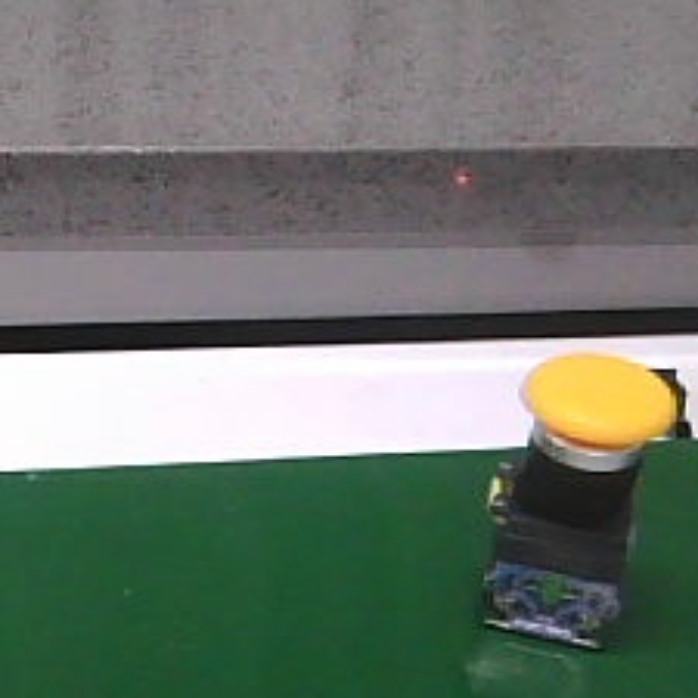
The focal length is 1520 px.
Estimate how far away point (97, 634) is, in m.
0.419
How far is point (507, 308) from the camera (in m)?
0.678
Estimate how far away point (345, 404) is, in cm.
63.7
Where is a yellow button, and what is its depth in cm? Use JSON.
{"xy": [606, 401], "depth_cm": 39.4}
